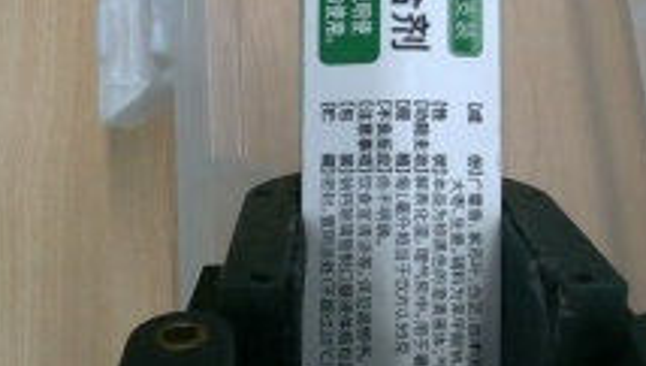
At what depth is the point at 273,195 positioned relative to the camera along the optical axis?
0.099 m

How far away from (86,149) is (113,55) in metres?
0.063

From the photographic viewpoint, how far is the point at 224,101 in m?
0.270

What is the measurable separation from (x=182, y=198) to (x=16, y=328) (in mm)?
131

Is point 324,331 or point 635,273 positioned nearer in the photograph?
point 324,331

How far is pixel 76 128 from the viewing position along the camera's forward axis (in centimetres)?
26.7

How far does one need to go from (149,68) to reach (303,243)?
4.84 inches

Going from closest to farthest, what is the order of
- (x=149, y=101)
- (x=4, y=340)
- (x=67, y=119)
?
1. (x=149, y=101)
2. (x=4, y=340)
3. (x=67, y=119)

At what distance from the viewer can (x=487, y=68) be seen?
0.091 meters

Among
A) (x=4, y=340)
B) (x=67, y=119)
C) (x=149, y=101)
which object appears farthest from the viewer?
(x=67, y=119)

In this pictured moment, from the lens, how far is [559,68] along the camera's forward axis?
27.6 centimetres

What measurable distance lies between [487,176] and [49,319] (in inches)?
8.24

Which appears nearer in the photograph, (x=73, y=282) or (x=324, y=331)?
(x=324, y=331)

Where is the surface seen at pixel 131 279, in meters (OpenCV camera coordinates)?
(-0.074, 0.037, 0.253)

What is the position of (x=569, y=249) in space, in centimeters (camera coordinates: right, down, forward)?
(3.1, 0.8, 8.1)

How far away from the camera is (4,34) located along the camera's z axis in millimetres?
276

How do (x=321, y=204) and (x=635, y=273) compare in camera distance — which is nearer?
(x=321, y=204)

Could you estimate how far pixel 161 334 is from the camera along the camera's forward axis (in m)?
0.072

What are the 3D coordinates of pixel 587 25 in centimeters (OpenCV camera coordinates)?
(11.4, -6.8, 28.1)

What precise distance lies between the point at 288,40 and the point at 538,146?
11.3 centimetres

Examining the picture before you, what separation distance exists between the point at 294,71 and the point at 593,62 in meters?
0.127

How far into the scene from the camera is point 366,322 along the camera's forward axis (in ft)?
0.298

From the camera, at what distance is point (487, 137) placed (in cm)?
9.1
